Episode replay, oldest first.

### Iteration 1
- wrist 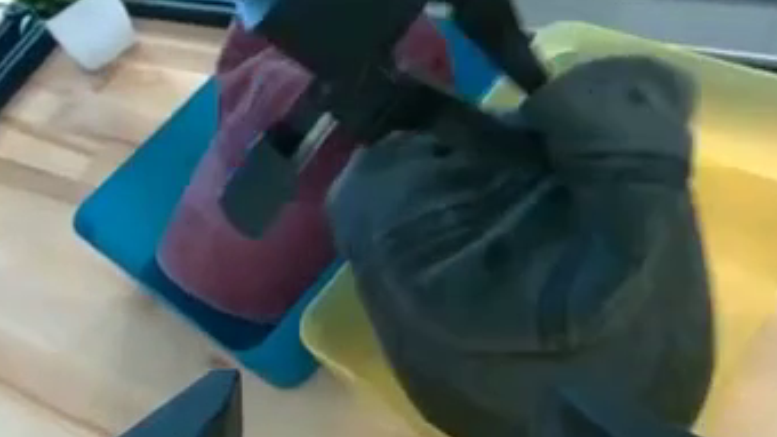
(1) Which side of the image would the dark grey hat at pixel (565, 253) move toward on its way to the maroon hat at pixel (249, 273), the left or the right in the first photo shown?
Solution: left
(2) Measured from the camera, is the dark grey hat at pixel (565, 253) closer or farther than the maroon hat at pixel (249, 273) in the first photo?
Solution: closer

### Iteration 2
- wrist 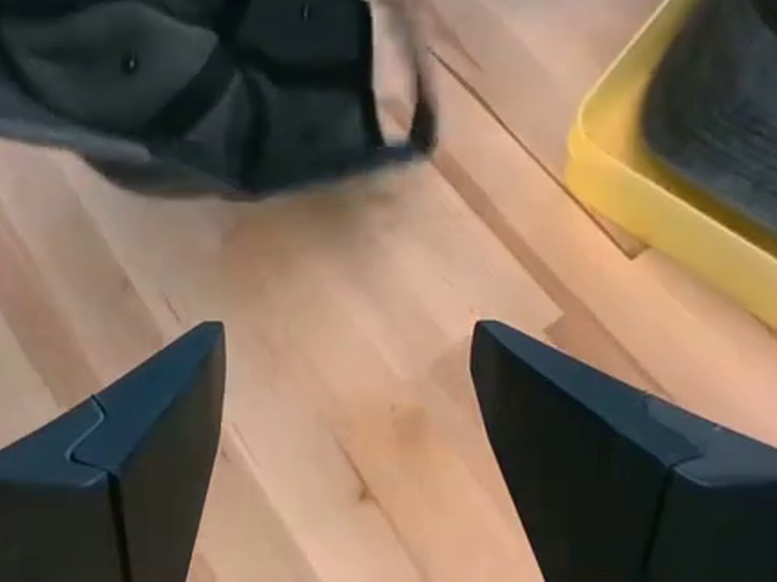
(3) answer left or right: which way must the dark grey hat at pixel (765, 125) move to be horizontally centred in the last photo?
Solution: left
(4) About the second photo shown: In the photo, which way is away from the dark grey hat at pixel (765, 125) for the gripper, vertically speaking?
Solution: down
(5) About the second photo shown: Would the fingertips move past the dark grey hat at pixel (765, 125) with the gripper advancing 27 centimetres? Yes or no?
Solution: yes
